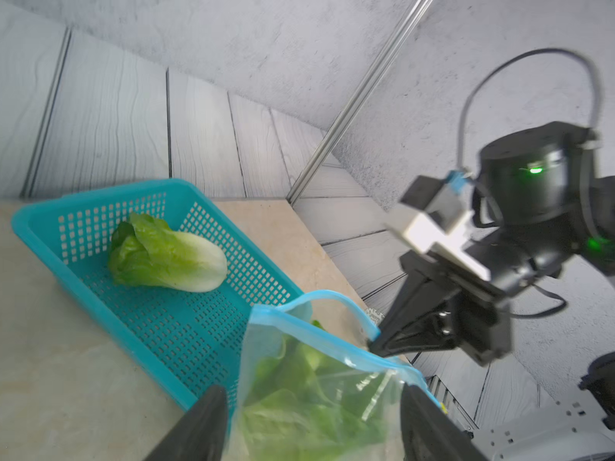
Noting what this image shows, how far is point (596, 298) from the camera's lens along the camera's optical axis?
1.795 feet

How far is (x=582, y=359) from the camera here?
57.1cm

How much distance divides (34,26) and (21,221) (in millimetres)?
222

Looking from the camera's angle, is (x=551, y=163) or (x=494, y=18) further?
(x=494, y=18)

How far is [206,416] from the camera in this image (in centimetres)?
7.2

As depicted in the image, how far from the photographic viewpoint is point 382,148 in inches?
29.96

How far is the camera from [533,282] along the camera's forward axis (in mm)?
221

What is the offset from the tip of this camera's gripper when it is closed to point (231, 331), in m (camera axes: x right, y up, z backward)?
(-0.131, -0.111, -0.346)

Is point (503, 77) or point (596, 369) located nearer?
point (596, 369)

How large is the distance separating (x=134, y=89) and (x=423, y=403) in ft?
1.747

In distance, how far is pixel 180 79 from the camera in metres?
0.458

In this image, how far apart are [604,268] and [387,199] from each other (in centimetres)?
57.1

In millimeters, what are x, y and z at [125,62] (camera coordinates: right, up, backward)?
(-271, 233, -396)

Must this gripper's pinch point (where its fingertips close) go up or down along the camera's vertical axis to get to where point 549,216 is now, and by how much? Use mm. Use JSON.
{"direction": "up", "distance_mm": 65}

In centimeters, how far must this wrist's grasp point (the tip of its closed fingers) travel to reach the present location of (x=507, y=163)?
21.3

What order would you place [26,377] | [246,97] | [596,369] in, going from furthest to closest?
[246,97] → [596,369] → [26,377]

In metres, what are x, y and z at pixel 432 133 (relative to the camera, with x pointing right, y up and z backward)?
(0.325, 0.236, -0.687)

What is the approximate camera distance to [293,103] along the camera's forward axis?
66.3 centimetres

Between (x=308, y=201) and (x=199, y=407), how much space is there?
32.58 inches

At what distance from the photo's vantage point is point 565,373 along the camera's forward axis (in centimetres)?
59.1

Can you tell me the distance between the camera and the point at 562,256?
8.76 inches

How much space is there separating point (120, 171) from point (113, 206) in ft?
0.481

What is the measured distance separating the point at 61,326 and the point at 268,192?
586mm

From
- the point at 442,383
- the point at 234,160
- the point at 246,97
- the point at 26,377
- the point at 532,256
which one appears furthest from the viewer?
the point at 442,383

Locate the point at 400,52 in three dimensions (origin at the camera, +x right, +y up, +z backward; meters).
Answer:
(0.247, 0.441, -0.708)

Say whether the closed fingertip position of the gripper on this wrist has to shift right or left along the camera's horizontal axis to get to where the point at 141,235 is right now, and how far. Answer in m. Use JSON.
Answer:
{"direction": "left", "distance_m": 0.221}

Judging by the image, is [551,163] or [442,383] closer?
[551,163]
